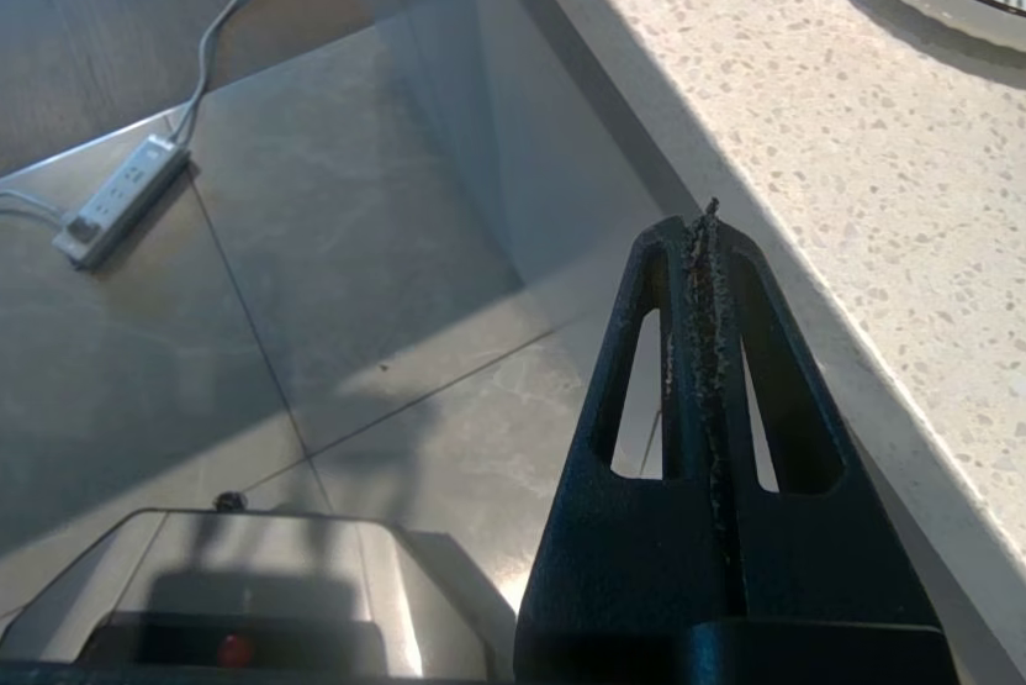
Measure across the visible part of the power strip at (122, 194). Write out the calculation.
Physical span ≈ 20.0 cm
Endpoints: (69, 257), (170, 140)
Span in pixels = sqrt((170 - 69)^2 + (257 - 140)^2) = 155 px
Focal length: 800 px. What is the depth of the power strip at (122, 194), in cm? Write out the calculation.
Depth = focal length * physical span / span in pixels = 800 * 20.0 / 155 = 103.2 cm
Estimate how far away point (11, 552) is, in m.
0.911
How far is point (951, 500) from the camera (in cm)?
20.3
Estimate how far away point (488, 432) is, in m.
1.012
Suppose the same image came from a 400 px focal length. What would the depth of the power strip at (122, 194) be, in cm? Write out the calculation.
Depth = focal length * physical span / span in pixels = 400 * 20.0 / 155 = 51.6 cm
